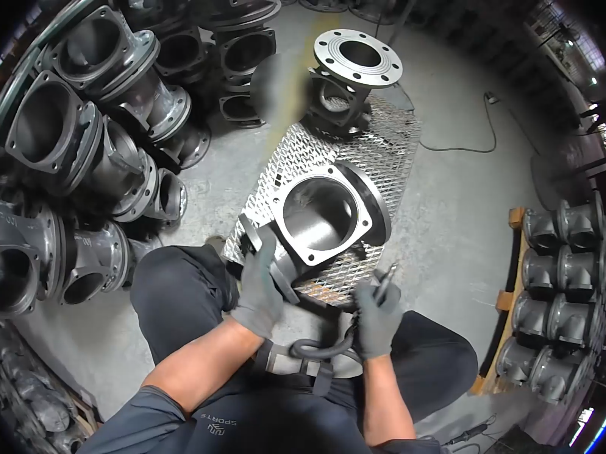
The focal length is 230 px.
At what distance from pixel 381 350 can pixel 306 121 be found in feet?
2.046

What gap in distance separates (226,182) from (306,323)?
58.0cm

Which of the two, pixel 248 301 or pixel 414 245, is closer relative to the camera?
pixel 248 301

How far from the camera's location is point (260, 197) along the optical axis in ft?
1.981

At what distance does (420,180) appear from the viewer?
0.884 metres

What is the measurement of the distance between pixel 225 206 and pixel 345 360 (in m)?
0.697

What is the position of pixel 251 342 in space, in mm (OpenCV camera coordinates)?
(-78, 172, 311)

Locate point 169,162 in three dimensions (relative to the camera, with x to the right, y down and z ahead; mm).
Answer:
(-493, -241, 734)

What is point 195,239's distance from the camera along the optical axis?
0.772 metres

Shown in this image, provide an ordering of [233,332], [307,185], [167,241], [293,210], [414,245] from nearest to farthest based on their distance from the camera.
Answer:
[233,332] < [307,185] < [293,210] < [167,241] < [414,245]

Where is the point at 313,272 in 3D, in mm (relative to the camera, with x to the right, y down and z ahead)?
(28, 117, 591)

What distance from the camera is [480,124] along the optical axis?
1019mm

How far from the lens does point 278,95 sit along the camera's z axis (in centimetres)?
87.4

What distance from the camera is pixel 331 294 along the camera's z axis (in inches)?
23.34

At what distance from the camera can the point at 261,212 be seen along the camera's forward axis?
594 mm

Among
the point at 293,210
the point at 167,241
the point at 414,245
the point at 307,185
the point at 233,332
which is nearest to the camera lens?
the point at 233,332

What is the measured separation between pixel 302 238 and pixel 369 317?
0.251 metres

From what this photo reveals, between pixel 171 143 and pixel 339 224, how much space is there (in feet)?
1.942

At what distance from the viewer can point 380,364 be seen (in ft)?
1.068

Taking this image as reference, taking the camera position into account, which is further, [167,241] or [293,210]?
[167,241]

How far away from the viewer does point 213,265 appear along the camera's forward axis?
20.27 inches

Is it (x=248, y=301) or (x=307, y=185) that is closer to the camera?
(x=248, y=301)

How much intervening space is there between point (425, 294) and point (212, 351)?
838 millimetres
